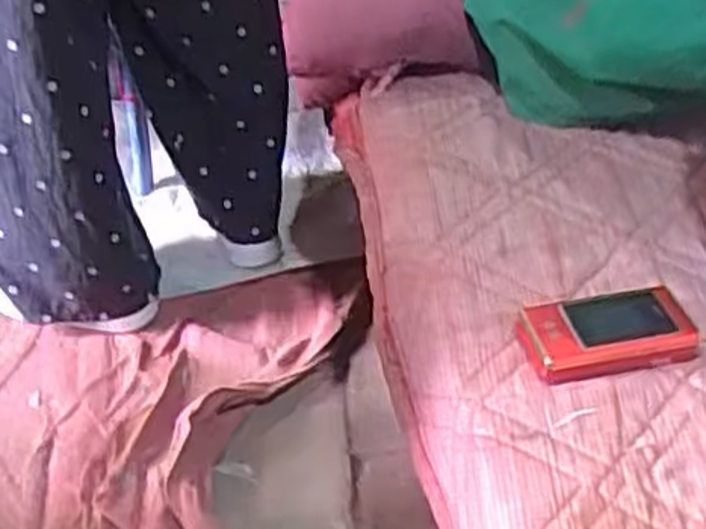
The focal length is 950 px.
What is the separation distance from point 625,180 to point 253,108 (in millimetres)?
636

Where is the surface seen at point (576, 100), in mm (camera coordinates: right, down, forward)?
(184, -135, 766)

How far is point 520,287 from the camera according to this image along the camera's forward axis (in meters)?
0.615

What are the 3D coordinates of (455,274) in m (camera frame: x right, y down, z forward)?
(0.069, 0.007, 0.627)

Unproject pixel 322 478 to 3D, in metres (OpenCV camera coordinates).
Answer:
(-0.034, 0.246, 1.096)

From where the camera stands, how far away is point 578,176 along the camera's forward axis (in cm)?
71.4

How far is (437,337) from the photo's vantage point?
0.588 meters

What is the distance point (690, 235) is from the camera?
66.5 centimetres

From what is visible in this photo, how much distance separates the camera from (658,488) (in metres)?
0.478

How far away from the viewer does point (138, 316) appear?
1.253m

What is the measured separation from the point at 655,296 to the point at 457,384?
13.6 centimetres

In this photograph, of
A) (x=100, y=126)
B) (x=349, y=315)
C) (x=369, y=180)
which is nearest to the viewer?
(x=369, y=180)

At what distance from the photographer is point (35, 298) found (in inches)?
48.06

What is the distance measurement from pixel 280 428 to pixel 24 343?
1.191 ft

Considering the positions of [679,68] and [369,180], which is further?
[369,180]

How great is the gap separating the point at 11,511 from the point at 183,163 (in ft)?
1.643

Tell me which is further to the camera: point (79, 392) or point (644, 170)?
point (79, 392)

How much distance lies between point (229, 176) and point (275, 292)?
0.172m

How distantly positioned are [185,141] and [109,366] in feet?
1.044

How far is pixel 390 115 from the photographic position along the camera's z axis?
82.1cm

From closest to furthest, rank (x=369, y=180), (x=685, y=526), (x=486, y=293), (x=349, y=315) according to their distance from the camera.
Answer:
(x=685, y=526)
(x=486, y=293)
(x=369, y=180)
(x=349, y=315)

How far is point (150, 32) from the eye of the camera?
1181 mm

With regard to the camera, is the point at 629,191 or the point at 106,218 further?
the point at 106,218
